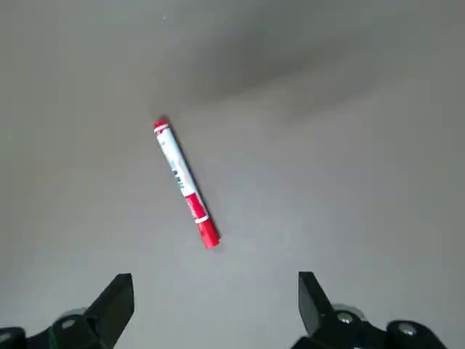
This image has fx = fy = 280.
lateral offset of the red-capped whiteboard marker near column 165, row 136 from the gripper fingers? Left by 62 millimetres
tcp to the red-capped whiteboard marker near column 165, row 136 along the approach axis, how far ~142 millimetres
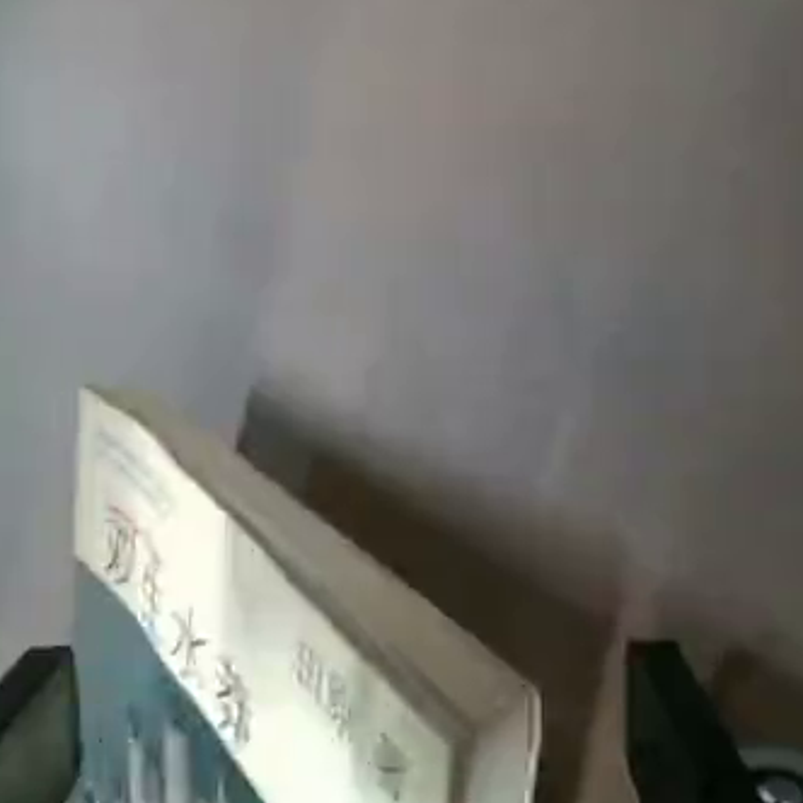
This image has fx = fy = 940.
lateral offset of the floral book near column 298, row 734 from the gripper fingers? Left by 10 millimetres
